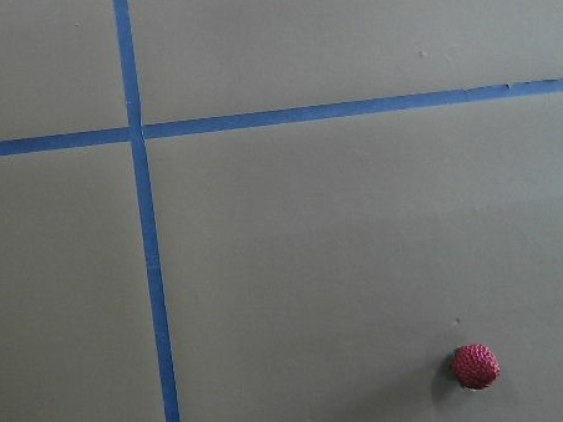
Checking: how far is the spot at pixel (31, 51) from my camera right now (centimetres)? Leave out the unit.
38.9

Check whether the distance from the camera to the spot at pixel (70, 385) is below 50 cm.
yes

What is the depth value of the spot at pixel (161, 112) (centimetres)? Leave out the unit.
39.5

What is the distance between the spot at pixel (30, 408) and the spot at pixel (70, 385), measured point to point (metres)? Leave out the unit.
0.030

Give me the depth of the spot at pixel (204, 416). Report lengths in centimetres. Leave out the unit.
38.7

